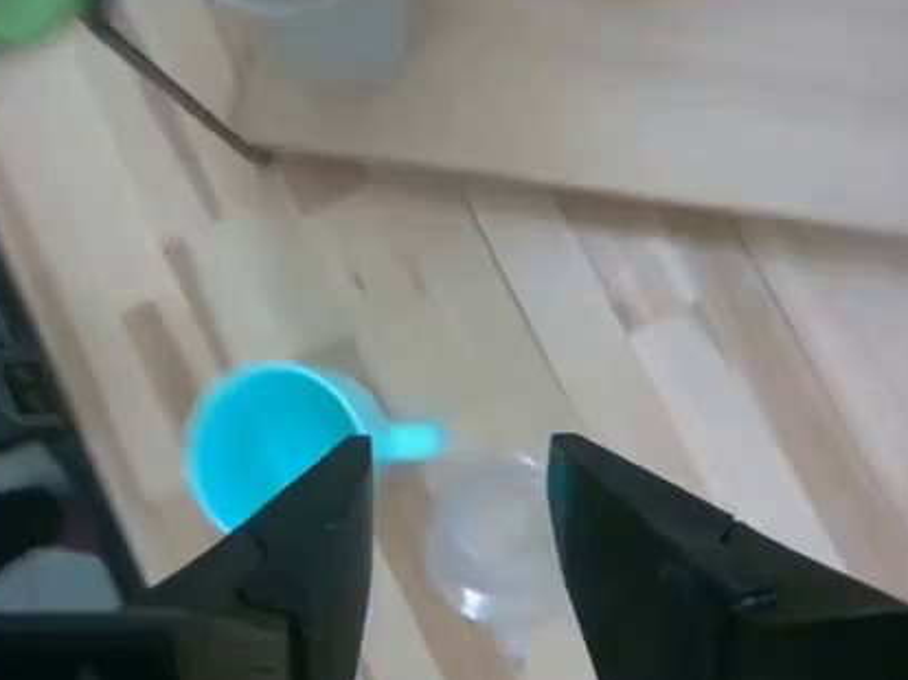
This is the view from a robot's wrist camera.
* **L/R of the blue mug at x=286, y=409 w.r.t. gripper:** left
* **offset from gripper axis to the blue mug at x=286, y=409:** left 67 mm, then down 111 mm
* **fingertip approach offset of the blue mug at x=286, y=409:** 242 mm
